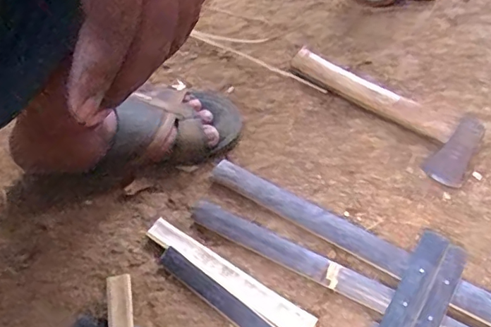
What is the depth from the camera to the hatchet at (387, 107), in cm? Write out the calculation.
Edge pixels: (291, 70), (480, 147)
Real size parallel to the image plane ≈ 27.1 cm
Size in pixels = √((480 − 291)² + (147 − 70)²) = 204 px
Focal length ≈ 500 px
Depth = focal length × real size ÷ size in pixels = 500 × 27.1 ÷ 204 = 66.4 cm
